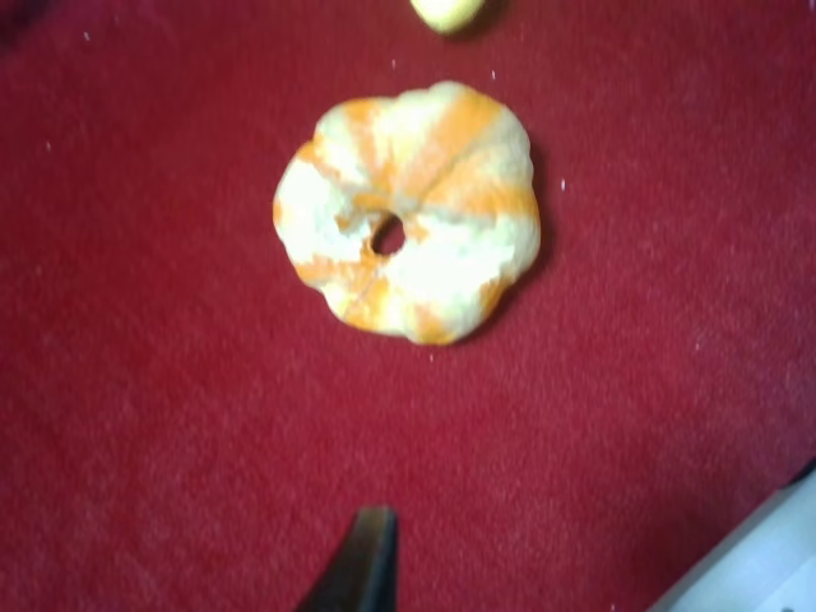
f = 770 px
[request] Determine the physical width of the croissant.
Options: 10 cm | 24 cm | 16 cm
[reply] 10 cm
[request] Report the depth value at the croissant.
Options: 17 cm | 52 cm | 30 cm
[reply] 30 cm
